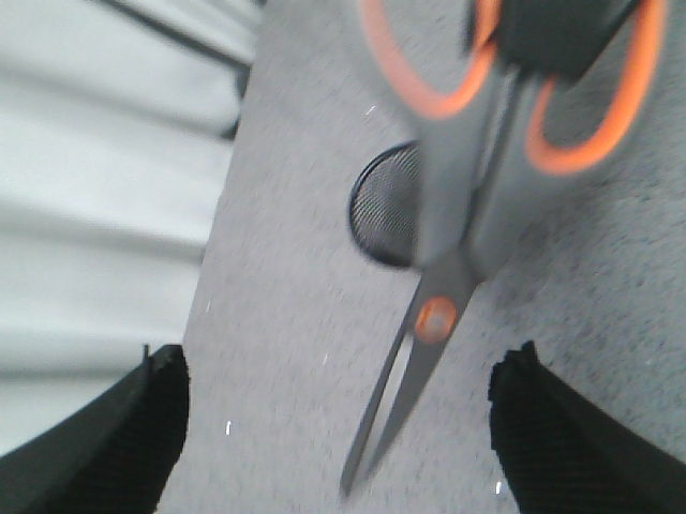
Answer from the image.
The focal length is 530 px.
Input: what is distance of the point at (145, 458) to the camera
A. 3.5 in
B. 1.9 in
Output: A
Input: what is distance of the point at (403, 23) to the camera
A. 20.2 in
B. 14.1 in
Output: A
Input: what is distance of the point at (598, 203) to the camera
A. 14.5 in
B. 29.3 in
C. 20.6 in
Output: A
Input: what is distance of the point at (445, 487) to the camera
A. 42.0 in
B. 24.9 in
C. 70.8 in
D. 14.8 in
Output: D
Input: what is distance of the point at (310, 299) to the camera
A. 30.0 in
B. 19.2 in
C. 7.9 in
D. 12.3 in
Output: B
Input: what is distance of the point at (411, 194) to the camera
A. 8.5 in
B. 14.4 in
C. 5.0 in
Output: B
